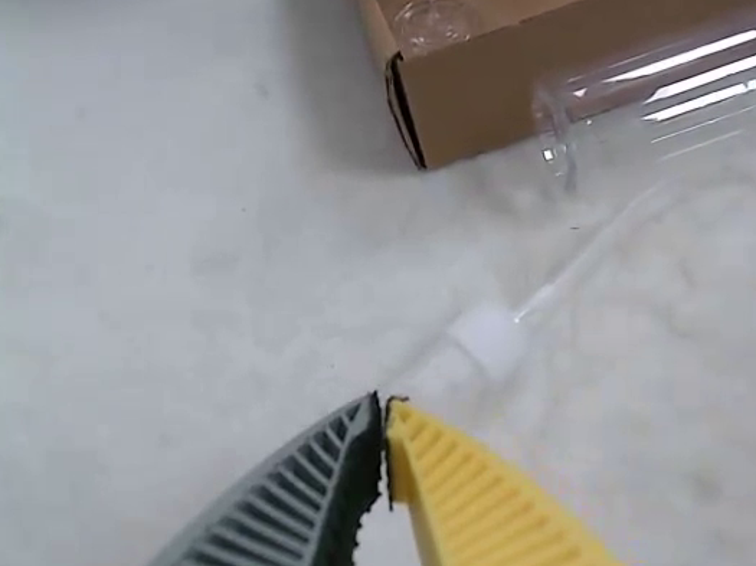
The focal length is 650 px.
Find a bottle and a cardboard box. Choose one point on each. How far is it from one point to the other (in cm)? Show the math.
Bottle: at (755, 78), depth ≈ 22.9 cm
Cardboard box: at (444, 98), depth ≈ 21.5 cm
Gap in the image plane ≈ 11.0 cm
Depth gap = 22.9 − 21.5 = 1.4 cm
Total distance = √(gap in the image plane² + depth gap²) = √(11.0² + 1.4²) = 11.1 cm
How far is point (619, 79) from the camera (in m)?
0.23
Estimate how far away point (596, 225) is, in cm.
21.6
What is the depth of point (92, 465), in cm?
20.7
